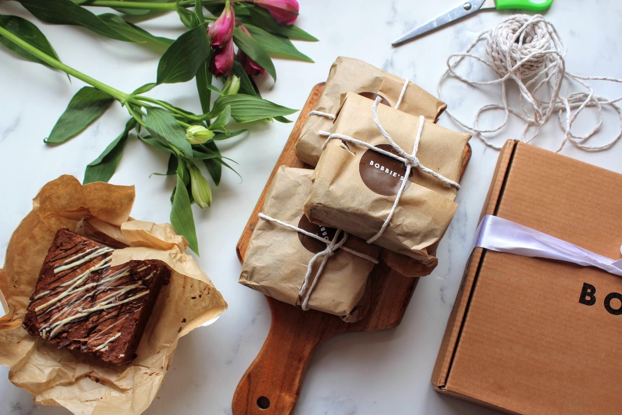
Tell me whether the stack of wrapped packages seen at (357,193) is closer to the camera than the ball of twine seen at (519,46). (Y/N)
Y
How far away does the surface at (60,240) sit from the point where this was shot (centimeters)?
about 43.6 centimeters
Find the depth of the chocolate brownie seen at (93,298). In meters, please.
about 0.436 meters
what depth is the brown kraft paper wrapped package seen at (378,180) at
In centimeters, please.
about 38.7 centimeters
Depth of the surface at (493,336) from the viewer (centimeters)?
about 41.5 centimeters
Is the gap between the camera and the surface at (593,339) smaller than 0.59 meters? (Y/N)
Y
